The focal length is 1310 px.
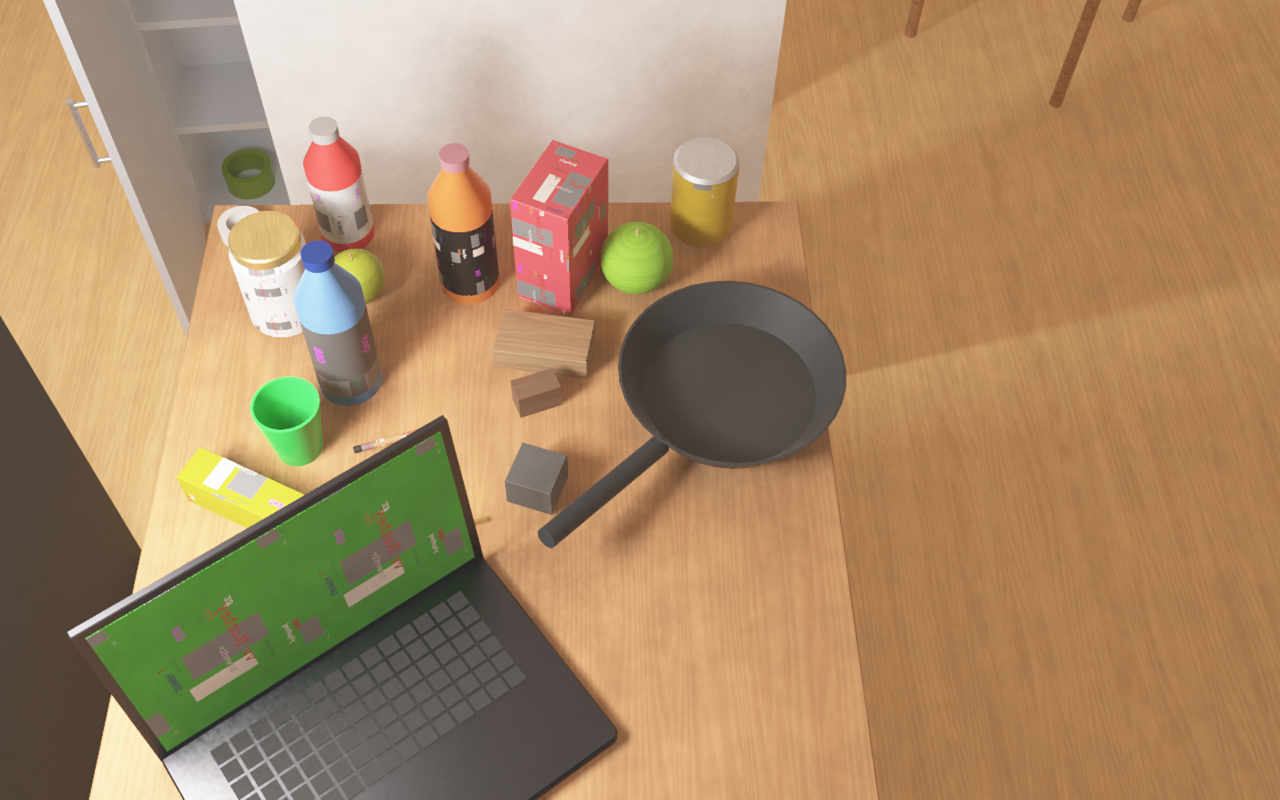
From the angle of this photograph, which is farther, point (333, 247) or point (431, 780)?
point (333, 247)

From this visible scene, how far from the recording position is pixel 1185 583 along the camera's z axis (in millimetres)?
2270

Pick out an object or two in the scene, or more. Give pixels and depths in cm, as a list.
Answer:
- block (536, 478): 129.5 cm
- bottle (336, 328): 128.4 cm

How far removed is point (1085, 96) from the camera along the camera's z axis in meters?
2.98

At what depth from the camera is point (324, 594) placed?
1.16 metres

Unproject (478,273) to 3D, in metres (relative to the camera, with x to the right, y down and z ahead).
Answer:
(-0.177, -0.138, 1.434)

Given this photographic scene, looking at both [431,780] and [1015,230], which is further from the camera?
[1015,230]

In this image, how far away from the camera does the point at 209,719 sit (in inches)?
45.68

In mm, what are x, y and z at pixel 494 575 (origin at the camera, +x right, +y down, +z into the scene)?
(-141, 170, 1265)

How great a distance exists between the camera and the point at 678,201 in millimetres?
1483

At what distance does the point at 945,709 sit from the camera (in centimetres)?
212.8

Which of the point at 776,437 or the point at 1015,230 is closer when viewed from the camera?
the point at 776,437

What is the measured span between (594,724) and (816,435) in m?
0.37

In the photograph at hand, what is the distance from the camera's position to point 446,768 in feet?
3.79

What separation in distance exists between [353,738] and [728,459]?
1.517 feet

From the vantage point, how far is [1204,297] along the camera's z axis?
264.3 centimetres

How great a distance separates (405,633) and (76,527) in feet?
3.18

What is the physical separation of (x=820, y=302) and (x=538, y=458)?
1.41m
